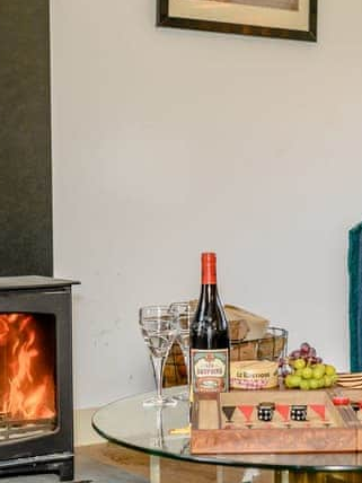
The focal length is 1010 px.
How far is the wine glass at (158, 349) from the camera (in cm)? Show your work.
Edges: (155, 305), (162, 406)
Real size ≈ 21.0 cm
Apparent size = √((162 − 155)² + (406 − 305)²) = 101 px
Depth = focal length × real size ÷ apparent size = 1010 × 21.0 ÷ 101 = 210.0 cm
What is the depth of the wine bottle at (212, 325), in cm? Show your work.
Edges: (209, 251), (209, 393)
Real size ≈ 29.2 cm
Apparent size = 393 − 251 = 142 px
Depth = focal length × real size ÷ apparent size = 1010 × 29.2 ÷ 142 = 207.7 cm
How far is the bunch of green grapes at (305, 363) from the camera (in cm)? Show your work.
Edges: (280, 369), (336, 370)
Real size ≈ 11.2 cm
Apparent size = √((336 − 280)² + (370 − 369)²) = 56 px
Depth = focal length × real size ÷ apparent size = 1010 × 11.2 ÷ 56 = 202.0 cm
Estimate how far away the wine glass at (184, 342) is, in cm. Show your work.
Edges: (189, 301), (189, 399)
Real size ≈ 20.6 cm
Apparent size = 399 − 301 = 98 px
Depth = focal length × real size ÷ apparent size = 1010 × 20.6 ÷ 98 = 212.3 cm
